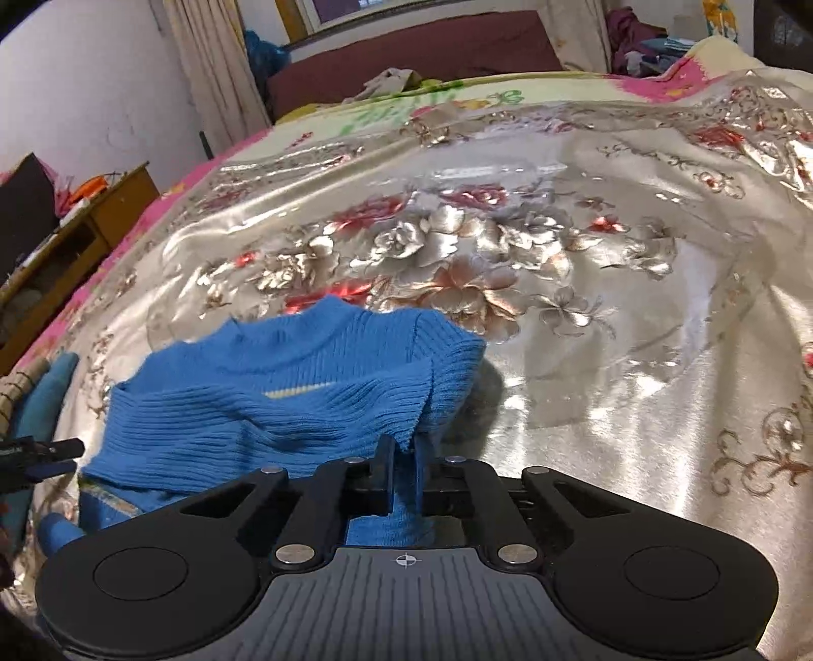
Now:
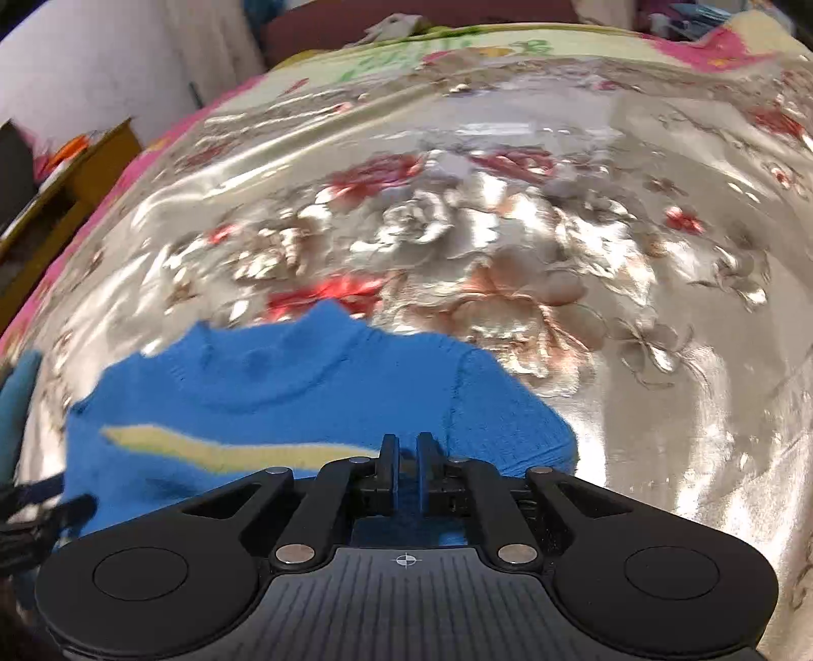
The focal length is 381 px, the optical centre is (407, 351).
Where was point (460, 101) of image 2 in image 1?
[439, 151]
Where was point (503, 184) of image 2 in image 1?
[462, 213]
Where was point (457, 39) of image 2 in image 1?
[443, 94]
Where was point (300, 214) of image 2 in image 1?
[310, 243]
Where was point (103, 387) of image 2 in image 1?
[145, 370]
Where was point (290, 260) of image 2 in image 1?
[303, 275]
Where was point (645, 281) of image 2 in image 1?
[565, 269]
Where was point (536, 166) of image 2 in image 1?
[492, 198]
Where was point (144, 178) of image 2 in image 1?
[167, 217]
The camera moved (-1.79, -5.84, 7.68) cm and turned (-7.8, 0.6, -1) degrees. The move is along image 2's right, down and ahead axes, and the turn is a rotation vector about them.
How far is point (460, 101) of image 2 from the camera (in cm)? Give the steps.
Same point in image 1: (439, 151)
Lens distortion: too large to triangulate
Estimated depth ~ 41.1 cm
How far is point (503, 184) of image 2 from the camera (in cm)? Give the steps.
Same point in image 1: (462, 213)
Lens distortion: too large to triangulate
Estimated depth ~ 26.2 cm
